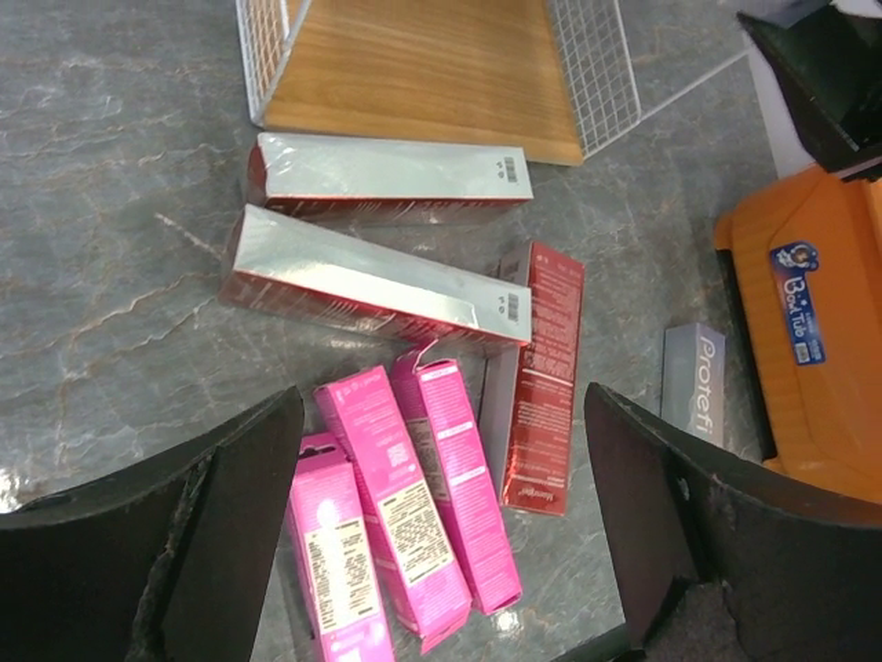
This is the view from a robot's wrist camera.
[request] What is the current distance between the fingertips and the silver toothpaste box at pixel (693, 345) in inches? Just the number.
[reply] 16.5
